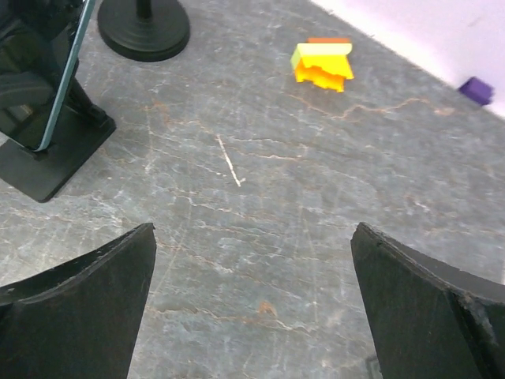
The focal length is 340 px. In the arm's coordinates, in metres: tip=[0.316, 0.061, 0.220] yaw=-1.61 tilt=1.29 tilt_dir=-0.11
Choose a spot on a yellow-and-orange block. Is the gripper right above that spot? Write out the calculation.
Yellow-and-orange block: at (320, 63)
Where the gripper would land: (206, 287)
Offset right in the picture ≈ 0.128 m
Offset up in the picture ≈ 0.280 m
Picture right, in the arm's axes = (cos(yaw), sin(yaw)) = (cos(-1.61), sin(-1.61)) = (-0.039, -0.999)
Picture up, in the arm's axes = (-sin(yaw), cos(yaw)) = (0.999, -0.039)
Move = offset right × picture right + offset up × picture up = 0.128 × (-0.039, -0.999) + 0.280 × (0.999, -0.039) = (0.275, -0.139) m
New position = tip + move = (0.316, 0.061) + (0.275, -0.139) = (0.591, -0.078) m
Distance to move = √(0.275² + (-0.139)²) = 0.308 m
Lined up (within 0.02 m)? 0.308 ≥ 0.02, so no
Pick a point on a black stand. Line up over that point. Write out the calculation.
Black stand: at (144, 25)
Where the gripper would land: (206, 287)
Offset right in the picture ≈ -0.096 m
Offset up in the picture ≈ 0.304 m
Picture right, in the arm's axes = (cos(yaw), sin(yaw)) = (cos(-1.61), sin(-1.61)) = (-0.039, -0.999)
Picture up, in the arm's axes = (-sin(yaw), cos(yaw)) = (0.999, -0.039)
Move = offset right × picture right + offset up × picture up = -0.096 × (-0.039, -0.999) + 0.304 × (0.999, -0.039) = (0.307, 0.084) m
New position = tip + move = (0.316, 0.061) + (0.307, 0.084) = (0.623, 0.145) m
Distance to move = √(0.307² + 0.084²) = 0.318 m
Lined up before moving (within 0.02 m)? 0.318 ≥ 0.02, so no
